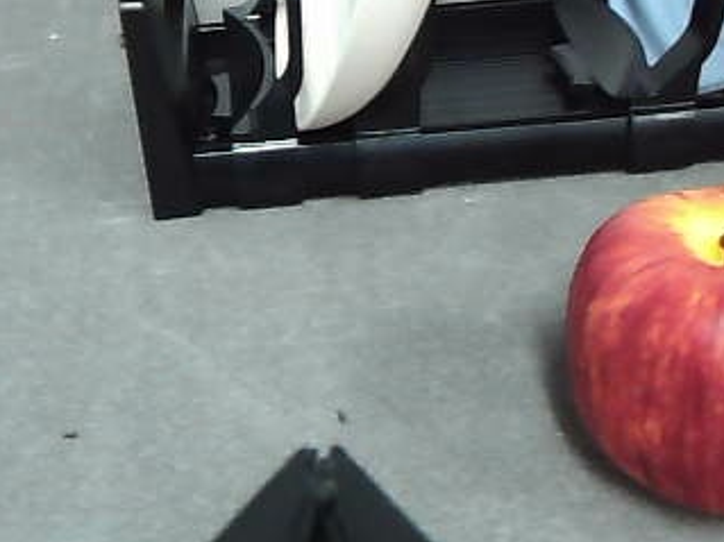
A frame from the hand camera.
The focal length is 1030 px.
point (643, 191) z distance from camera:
357 millimeters
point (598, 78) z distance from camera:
381 millimeters
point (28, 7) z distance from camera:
490 millimeters
